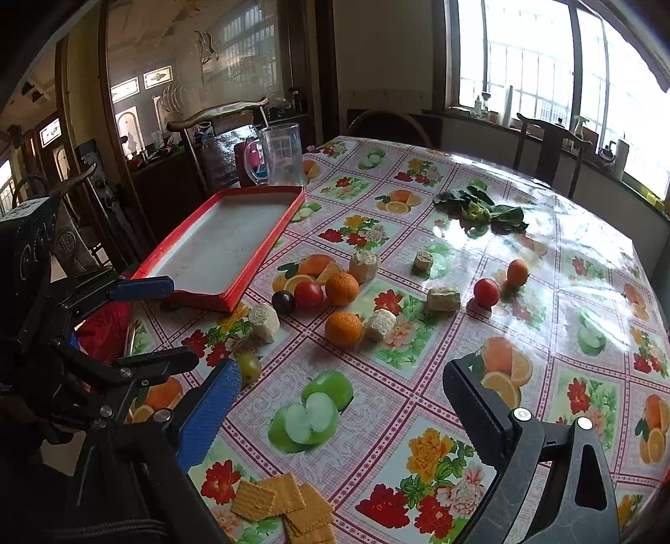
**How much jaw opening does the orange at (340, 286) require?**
35 mm

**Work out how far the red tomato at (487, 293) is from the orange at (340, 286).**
165 mm

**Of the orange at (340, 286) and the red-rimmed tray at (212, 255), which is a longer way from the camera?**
the red-rimmed tray

